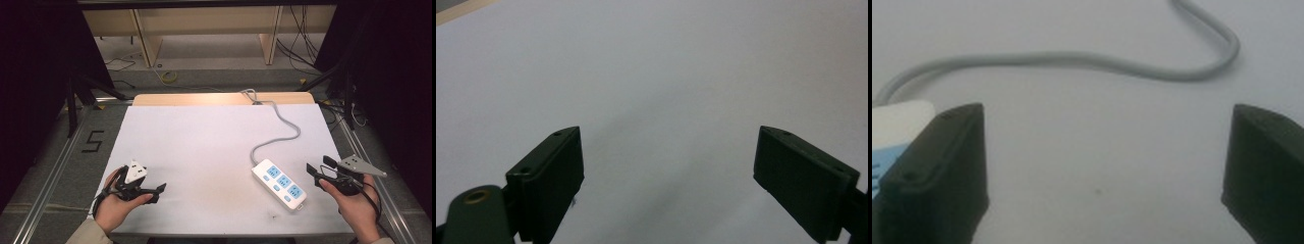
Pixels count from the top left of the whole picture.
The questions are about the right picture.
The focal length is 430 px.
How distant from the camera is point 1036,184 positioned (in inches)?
8.76

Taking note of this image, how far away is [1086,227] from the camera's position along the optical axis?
0.21 m

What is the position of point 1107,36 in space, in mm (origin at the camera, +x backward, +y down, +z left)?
(-318, -64, -14)

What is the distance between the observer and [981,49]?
11.94 inches

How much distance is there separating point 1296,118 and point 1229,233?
96 mm

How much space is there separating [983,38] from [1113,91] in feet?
0.36

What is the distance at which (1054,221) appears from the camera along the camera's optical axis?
8.17 inches

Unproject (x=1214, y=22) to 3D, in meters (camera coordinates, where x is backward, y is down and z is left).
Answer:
(-0.313, -0.073, -0.091)

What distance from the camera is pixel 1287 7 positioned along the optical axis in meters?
0.35

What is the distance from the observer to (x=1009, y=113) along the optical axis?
0.26 meters

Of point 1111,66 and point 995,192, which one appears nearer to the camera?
point 995,192

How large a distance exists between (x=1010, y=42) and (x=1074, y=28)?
1.95 inches

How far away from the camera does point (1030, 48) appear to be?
1.006ft

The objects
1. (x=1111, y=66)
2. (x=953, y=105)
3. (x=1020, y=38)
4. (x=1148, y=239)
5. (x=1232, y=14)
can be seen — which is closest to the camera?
(x=1148, y=239)

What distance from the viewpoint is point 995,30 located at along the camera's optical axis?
322 mm

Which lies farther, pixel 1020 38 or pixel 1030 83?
pixel 1020 38

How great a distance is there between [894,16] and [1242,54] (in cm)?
26.8
